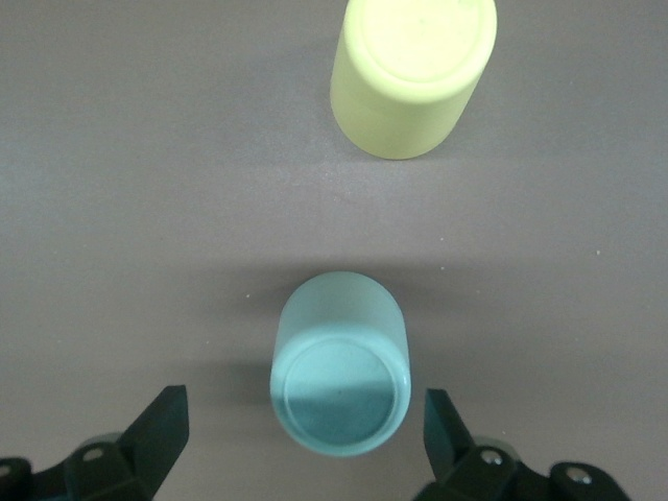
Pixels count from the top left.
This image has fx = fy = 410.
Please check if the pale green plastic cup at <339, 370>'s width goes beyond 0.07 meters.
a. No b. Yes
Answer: a
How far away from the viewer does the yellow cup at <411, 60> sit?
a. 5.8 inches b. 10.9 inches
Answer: a
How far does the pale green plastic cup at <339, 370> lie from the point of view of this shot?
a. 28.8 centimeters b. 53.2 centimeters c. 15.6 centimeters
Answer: c
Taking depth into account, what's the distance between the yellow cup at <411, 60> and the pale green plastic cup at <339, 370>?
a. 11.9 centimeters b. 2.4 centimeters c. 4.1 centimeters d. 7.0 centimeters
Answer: a
